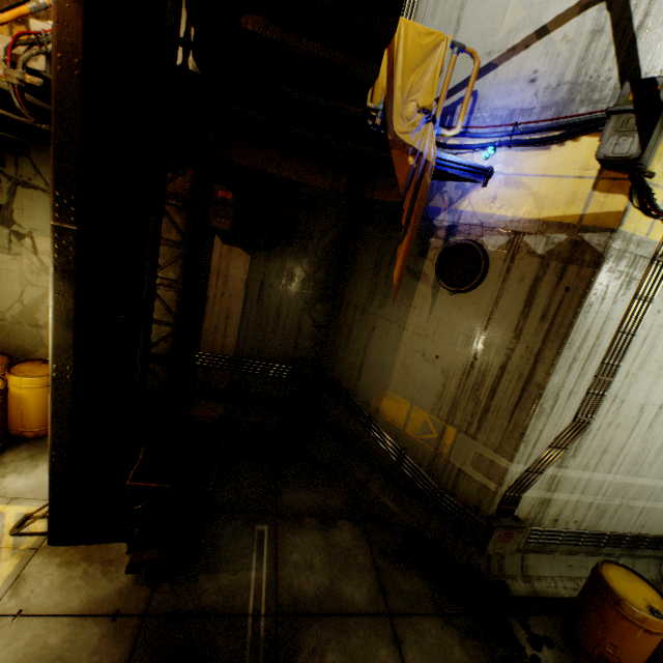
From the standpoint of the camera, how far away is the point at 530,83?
177 inches

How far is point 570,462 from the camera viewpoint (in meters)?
4.96

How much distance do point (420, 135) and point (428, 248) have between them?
1697 millimetres

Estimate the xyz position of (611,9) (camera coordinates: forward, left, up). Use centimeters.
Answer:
(389, -329, 378)

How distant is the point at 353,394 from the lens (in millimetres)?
6867

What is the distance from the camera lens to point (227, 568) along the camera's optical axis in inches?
176

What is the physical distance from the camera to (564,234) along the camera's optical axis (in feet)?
14.0

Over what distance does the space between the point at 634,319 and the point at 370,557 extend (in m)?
5.02

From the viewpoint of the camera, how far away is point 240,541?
4.89 meters

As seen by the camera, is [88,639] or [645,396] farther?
[645,396]

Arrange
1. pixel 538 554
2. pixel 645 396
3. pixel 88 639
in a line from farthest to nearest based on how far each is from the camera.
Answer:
pixel 538 554 → pixel 645 396 → pixel 88 639

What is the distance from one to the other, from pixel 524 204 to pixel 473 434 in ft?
11.3

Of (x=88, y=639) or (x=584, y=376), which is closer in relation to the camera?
(x=88, y=639)

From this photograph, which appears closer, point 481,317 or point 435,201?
point 481,317

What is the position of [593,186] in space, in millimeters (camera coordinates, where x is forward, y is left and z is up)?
(4059, -3202, 1769)

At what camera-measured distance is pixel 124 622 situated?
3.66 m

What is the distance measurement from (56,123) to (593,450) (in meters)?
7.57

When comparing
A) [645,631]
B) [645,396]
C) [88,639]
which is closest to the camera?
[88,639]

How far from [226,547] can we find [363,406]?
3302 mm

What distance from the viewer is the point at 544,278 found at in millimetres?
4441

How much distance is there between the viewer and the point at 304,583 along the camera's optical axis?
14.8 feet

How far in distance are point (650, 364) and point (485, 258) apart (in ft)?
8.73

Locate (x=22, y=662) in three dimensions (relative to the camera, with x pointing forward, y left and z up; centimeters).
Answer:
(318, 296, -317)
